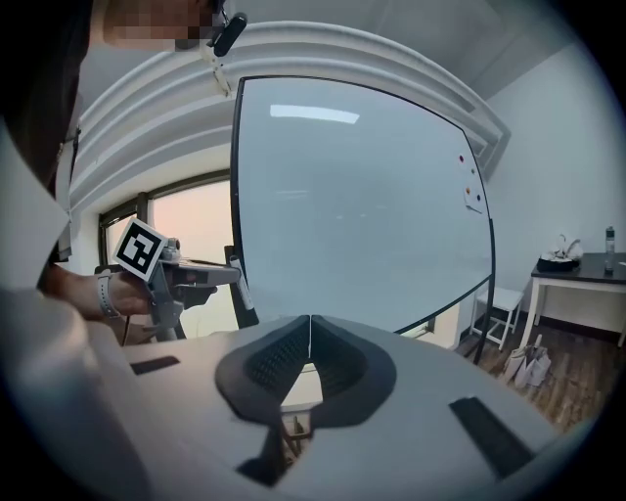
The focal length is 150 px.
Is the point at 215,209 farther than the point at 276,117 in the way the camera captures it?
Yes

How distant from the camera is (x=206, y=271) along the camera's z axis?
7.79 inches

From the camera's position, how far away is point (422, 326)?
1.230m

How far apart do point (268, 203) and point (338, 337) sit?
32.0cm

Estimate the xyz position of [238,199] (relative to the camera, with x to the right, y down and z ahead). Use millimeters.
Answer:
(-178, -111, 317)

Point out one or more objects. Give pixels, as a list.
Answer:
- marker [245,289]

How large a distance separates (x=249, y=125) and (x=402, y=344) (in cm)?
51.4

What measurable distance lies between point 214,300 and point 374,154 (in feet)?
4.575

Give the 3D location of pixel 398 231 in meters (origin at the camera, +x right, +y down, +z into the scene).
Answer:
(0.247, -0.044, 0.396)

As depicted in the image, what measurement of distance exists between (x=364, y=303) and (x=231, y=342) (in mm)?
368

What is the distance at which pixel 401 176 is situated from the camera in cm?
40.6

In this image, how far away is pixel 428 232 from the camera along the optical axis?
42.1 centimetres

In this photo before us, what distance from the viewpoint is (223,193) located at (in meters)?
1.073

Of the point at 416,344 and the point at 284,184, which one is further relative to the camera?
the point at 284,184

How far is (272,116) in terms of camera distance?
13.10 inches

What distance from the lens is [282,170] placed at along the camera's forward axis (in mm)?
337

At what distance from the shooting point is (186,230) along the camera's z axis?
3.390ft

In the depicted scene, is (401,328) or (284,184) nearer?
(284,184)
